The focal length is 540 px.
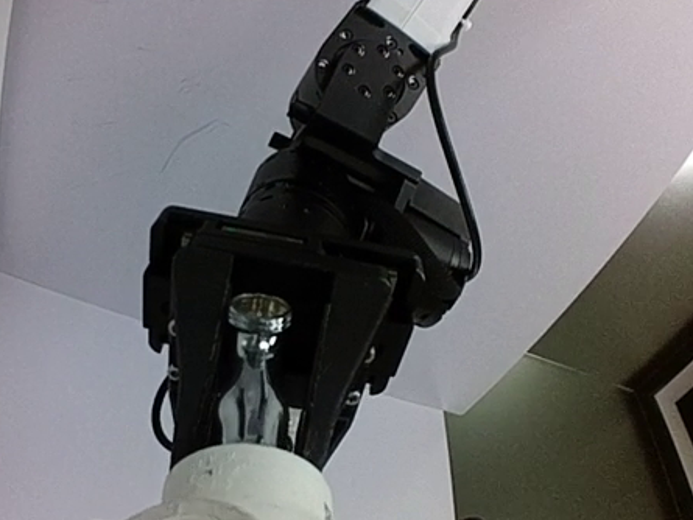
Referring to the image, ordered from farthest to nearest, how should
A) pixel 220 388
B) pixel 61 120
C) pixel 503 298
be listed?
pixel 503 298
pixel 61 120
pixel 220 388

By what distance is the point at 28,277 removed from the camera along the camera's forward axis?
827 millimetres

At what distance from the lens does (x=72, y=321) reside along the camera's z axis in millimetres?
834

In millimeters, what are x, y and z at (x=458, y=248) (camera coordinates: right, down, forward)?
(61, -6, 287)

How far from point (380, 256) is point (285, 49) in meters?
0.51

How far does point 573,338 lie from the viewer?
146.2 centimetres

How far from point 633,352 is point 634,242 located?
1.484 ft

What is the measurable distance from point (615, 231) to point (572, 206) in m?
0.11

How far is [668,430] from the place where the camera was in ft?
4.75

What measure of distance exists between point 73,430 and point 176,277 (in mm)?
686

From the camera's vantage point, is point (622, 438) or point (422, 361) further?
point (622, 438)

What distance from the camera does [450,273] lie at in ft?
0.93

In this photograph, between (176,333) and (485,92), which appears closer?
(176,333)

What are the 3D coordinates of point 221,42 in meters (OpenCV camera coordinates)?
(-0.149, -0.270, 0.614)

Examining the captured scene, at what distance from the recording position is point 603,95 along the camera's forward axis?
0.66 meters

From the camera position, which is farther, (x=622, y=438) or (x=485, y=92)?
(x=622, y=438)

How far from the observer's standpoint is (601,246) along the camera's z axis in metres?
0.82

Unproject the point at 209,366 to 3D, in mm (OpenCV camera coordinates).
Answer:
(-38, 30, 146)

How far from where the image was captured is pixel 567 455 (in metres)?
1.19

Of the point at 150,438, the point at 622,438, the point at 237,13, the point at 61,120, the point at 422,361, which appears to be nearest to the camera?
the point at 237,13

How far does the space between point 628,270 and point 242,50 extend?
3.800ft

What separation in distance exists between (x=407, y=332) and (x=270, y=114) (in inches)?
21.35

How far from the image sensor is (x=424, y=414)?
3.418ft
